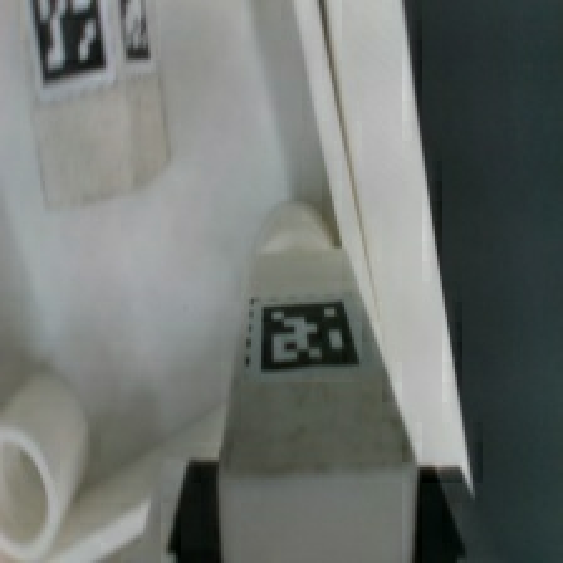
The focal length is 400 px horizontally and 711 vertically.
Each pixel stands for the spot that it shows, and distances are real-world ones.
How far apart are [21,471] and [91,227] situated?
0.211ft

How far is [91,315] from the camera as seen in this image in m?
0.17

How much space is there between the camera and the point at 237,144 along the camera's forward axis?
15.0cm

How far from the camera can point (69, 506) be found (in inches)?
6.53

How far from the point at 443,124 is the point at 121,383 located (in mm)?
142

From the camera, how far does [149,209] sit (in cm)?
15.7

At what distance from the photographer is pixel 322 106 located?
0.12m

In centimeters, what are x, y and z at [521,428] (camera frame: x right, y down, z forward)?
(10.0, 3.6, 16.9)

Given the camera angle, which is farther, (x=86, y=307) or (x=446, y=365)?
(x=86, y=307)

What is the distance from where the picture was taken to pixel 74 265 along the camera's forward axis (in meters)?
0.16

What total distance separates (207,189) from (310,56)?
5.5 cm

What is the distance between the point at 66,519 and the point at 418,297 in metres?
0.15

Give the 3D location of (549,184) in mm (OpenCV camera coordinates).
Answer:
(99, -20, 150)

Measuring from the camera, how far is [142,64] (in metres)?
0.14

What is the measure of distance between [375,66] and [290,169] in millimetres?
43

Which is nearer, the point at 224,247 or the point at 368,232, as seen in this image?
the point at 368,232

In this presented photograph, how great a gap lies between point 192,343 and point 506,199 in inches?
5.02

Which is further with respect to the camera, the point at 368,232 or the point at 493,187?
the point at 493,187

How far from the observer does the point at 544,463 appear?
0.17 metres

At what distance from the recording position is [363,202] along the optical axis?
0.12m

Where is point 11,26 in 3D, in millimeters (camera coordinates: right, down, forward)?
(-102, -53, 148)
